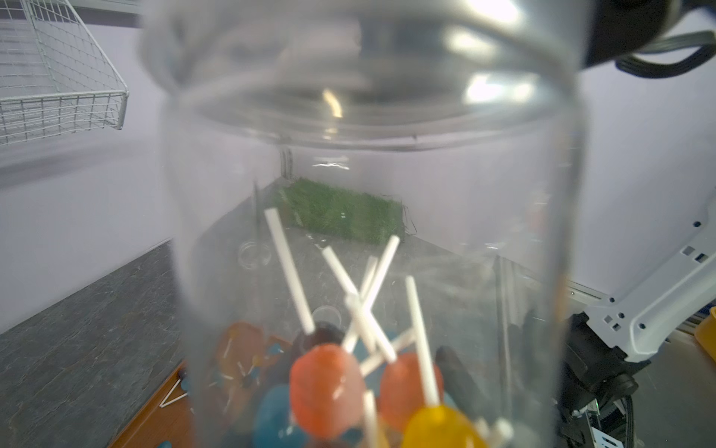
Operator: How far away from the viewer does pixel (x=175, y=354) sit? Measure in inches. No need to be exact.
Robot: It's 14 inches away.
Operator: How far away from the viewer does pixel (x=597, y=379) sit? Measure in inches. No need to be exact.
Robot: It's 12 inches away.
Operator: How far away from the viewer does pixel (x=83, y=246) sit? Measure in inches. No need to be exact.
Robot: It's 17 inches away.
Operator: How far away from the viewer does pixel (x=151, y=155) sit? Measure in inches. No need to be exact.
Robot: It's 19 inches away.
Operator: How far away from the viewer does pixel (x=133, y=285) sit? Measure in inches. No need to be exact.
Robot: It's 17 inches away.
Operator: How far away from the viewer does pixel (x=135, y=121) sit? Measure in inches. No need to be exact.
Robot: It's 18 inches away.
